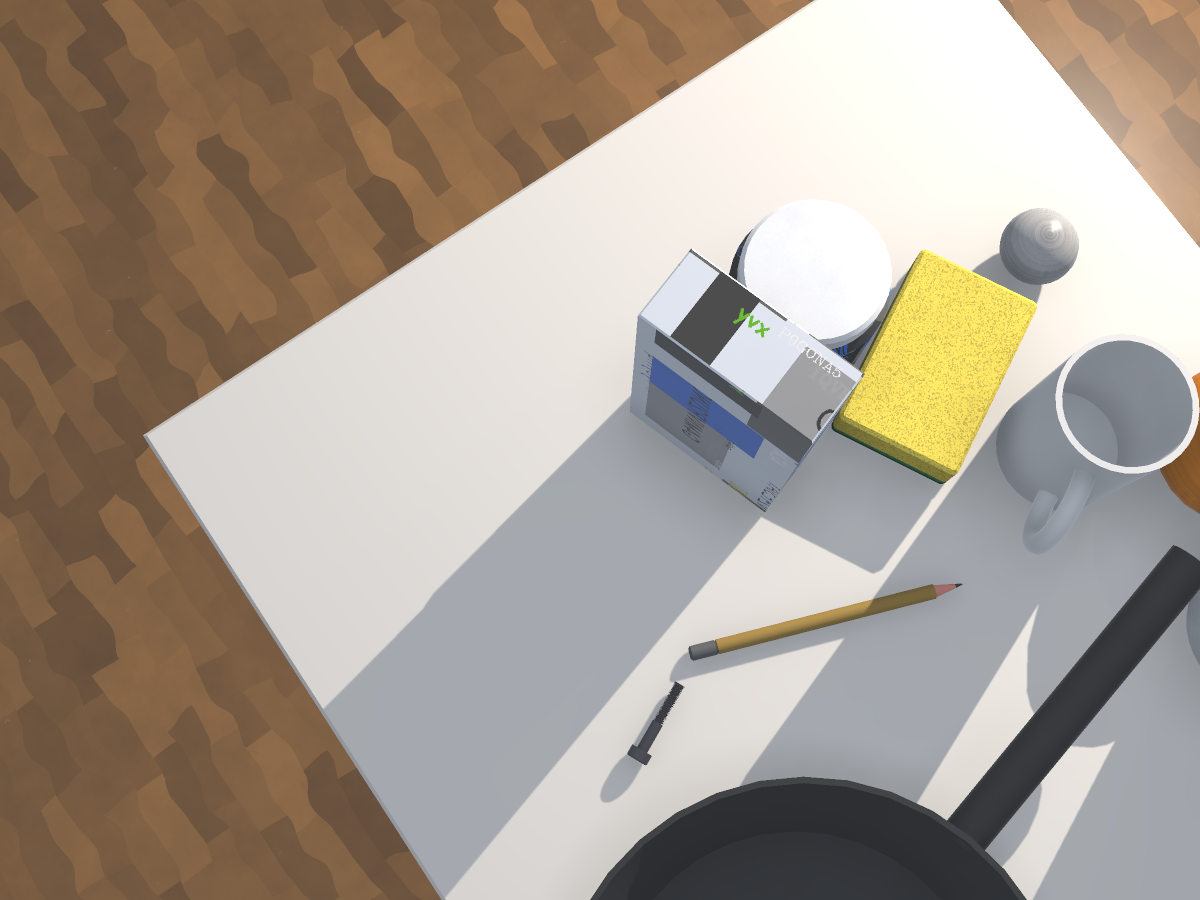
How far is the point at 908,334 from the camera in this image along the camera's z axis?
74.7cm

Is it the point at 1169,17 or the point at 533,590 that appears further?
the point at 1169,17

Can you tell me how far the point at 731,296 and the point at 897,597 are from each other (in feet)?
0.723

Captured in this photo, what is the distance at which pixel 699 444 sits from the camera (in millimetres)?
725

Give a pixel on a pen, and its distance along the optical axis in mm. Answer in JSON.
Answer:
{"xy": [818, 620], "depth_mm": 740}

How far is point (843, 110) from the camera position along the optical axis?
0.803 m

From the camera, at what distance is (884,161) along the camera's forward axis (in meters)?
0.797

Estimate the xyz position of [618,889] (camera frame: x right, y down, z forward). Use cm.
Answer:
(0.9, 20.6, 68.7)

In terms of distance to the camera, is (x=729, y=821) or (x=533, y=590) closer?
(x=729, y=821)

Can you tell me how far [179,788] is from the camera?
1.596m

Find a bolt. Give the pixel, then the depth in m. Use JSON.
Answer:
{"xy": [654, 727], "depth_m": 0.728}

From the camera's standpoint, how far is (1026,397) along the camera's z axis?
72.9 cm

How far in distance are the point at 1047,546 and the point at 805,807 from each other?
16.9 cm

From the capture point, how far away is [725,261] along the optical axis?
0.786 meters

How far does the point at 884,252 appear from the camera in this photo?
2.186 ft

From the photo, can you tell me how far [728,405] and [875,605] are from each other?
0.174 m

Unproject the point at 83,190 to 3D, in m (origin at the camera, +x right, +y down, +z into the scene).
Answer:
(-0.611, -0.307, 1.734)

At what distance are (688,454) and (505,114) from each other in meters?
1.082

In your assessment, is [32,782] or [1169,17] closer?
[32,782]
